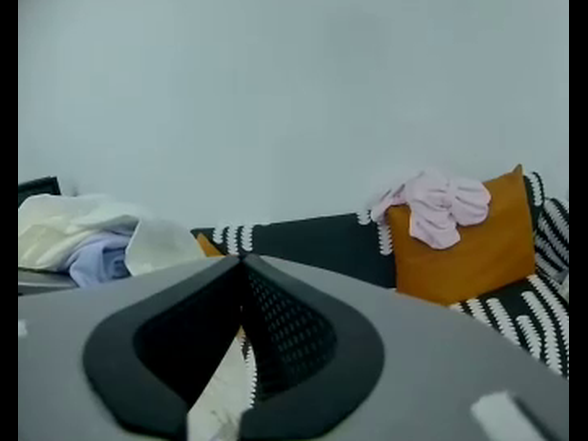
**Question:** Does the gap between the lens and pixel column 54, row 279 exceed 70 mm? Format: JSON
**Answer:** {"value": true}

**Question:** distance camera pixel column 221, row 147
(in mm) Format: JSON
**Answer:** {"value_mm": 900}

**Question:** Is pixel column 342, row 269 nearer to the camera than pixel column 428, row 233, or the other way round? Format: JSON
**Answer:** {"value": "pixel column 428, row 233"}

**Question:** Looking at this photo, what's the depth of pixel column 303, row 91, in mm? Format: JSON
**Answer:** {"value_mm": 789}

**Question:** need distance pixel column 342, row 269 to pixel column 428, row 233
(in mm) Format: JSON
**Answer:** {"value_mm": 339}

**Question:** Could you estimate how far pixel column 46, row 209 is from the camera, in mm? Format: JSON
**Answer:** {"value_mm": 119}

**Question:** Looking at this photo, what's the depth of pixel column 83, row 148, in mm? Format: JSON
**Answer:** {"value_mm": 985}

